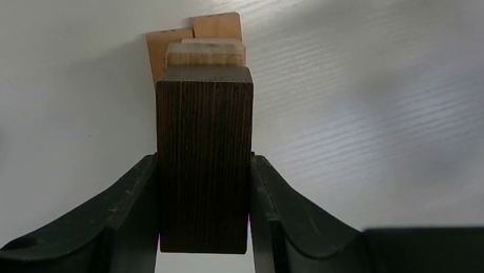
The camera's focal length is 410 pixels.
0.05 m: is the dark brown rectangular wood block located at [203, 101] wider than that?
No.

Along whichever side is longest, how long is the dark brown rectangular wood block located at [203, 101]?
0.064 m.

